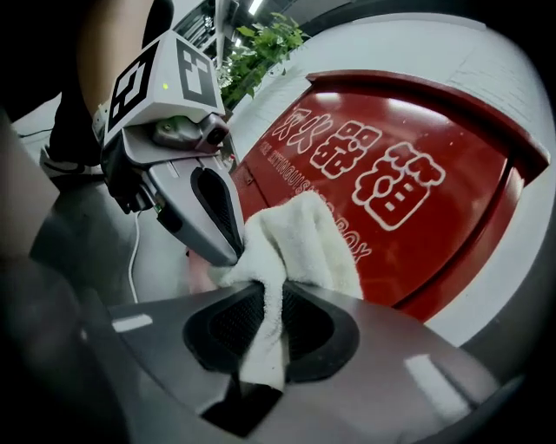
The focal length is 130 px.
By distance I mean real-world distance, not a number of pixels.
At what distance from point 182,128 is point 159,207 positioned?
0.057m

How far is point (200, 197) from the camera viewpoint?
0.091 metres

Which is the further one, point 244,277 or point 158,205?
point 244,277

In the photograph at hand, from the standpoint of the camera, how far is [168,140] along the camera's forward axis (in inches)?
2.44

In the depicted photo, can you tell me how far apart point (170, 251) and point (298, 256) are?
0.434m

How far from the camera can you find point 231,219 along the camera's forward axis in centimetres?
11.8

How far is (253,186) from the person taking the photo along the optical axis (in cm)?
21.1

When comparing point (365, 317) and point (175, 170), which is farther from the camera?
point (175, 170)

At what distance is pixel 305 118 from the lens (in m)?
0.177

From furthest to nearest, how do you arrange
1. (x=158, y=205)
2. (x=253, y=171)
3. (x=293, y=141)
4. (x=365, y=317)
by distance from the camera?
1. (x=253, y=171)
2. (x=293, y=141)
3. (x=158, y=205)
4. (x=365, y=317)

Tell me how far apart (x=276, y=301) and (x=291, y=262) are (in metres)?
0.035

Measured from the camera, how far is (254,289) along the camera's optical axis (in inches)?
3.44

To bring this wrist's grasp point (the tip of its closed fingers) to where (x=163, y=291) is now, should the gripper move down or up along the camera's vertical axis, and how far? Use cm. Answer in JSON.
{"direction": "down", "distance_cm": 15.2}

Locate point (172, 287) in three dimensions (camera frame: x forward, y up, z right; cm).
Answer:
(28.6, -19.9, -29.3)

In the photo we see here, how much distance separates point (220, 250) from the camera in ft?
0.305

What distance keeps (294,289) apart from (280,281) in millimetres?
15

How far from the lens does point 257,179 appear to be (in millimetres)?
207

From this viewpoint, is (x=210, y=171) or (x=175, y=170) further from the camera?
(x=210, y=171)

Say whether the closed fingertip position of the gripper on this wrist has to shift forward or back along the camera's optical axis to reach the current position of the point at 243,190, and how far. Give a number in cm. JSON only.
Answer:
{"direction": "forward", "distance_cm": 11.8}

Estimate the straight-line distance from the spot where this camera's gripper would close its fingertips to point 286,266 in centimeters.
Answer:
1.9

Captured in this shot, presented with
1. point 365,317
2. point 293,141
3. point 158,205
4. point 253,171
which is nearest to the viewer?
point 365,317

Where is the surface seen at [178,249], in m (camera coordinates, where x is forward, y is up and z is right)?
(0.369, -0.107, -0.324)

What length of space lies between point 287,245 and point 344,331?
7.3cm

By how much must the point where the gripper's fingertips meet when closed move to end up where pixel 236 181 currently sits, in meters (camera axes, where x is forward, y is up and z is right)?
(0.142, 0.123, -0.071)

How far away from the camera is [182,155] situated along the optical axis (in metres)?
0.081

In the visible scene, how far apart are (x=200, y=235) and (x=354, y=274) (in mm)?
119

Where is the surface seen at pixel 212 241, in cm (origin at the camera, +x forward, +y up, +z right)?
(8.8, -1.8, -4.6)
